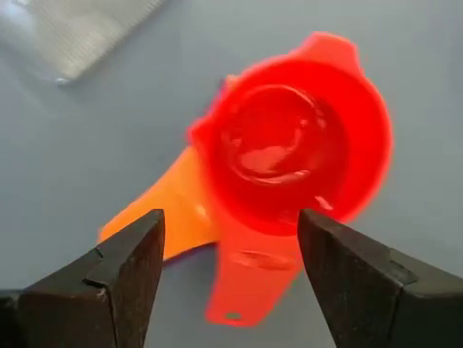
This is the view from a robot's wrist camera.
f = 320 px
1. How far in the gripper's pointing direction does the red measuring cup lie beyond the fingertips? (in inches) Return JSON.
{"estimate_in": 2.6}
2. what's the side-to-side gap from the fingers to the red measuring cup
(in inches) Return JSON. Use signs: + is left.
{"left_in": -1.2}
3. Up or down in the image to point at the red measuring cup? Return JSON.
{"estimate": "up"}
